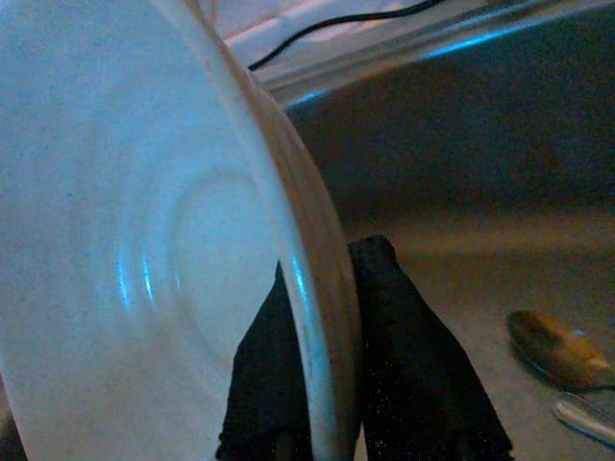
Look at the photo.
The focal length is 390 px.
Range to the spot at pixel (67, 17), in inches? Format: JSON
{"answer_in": 4.1}
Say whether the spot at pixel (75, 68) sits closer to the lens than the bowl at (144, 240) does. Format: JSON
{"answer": true}
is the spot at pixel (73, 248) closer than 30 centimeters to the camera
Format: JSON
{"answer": true}
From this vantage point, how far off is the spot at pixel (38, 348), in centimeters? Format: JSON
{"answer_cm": 15.7}
